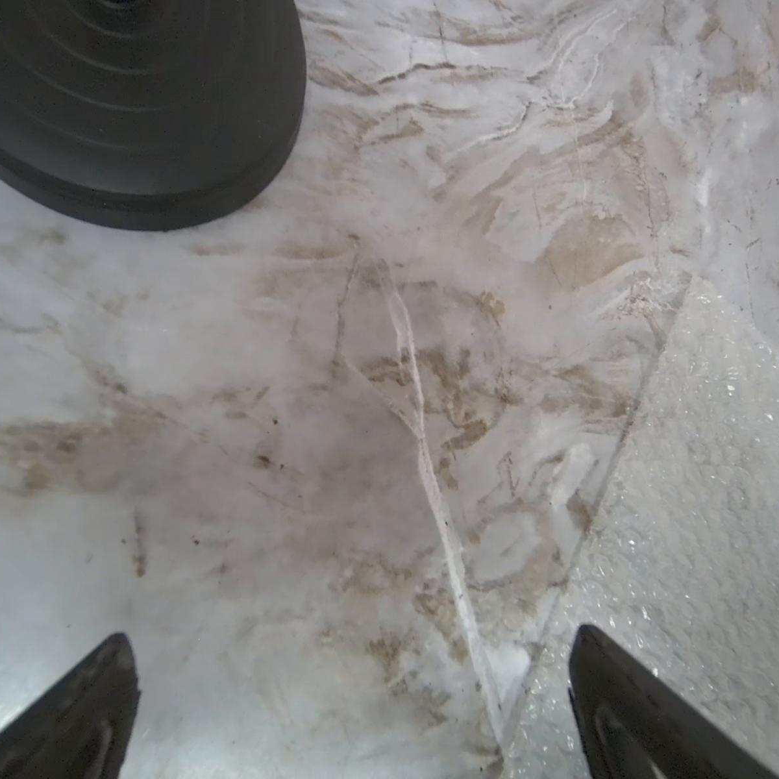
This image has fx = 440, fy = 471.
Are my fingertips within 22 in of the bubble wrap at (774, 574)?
yes

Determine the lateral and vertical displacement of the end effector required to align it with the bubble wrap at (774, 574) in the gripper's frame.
right by 7.9 in, then down by 2.8 in

